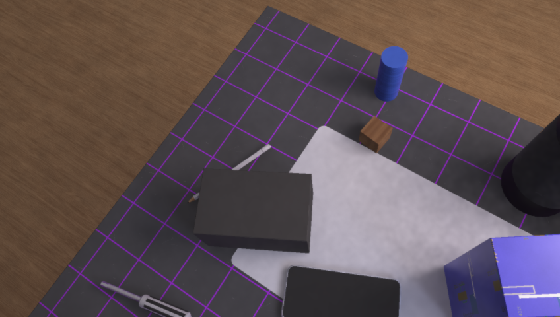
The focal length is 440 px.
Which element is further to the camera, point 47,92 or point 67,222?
point 47,92

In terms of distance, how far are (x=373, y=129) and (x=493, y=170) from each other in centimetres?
17.4

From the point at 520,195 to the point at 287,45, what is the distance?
0.41m

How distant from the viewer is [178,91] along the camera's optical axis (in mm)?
1423

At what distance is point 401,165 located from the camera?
24.25 inches

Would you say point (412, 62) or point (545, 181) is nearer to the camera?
point (545, 181)

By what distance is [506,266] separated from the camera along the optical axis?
389 millimetres

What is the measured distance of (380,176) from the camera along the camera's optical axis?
612 millimetres

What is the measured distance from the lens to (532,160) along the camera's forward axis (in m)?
0.50

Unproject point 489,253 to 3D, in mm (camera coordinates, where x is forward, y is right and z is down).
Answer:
(404, 194, 88)

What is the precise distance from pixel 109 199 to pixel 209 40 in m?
0.62

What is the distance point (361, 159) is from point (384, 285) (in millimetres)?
176

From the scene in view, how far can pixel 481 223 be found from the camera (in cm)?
57.5

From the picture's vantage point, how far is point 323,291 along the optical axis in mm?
554

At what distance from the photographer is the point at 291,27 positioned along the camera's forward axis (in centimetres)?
72.5

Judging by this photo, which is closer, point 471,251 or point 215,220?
point 471,251

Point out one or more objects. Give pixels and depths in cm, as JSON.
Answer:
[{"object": "box", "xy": [255, 210], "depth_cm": 52.9}, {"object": "cylinder", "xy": [390, 72], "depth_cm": 58.7}, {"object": "screwdriver", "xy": [150, 303], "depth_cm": 56.0}, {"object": "cube", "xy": [375, 134], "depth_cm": 60.3}]

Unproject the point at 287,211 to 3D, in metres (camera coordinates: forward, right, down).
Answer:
(0.524, 0.009, 0.063)
